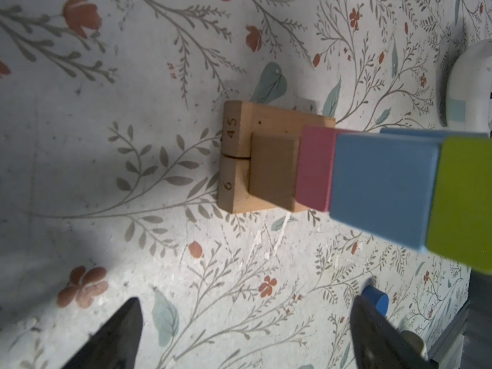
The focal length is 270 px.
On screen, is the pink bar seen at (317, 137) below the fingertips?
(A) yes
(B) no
B
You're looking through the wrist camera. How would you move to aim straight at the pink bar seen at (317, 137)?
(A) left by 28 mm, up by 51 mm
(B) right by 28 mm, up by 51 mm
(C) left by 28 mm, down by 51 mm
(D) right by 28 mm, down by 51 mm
B
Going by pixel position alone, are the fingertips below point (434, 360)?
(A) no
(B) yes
A
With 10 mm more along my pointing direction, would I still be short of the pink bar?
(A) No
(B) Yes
B
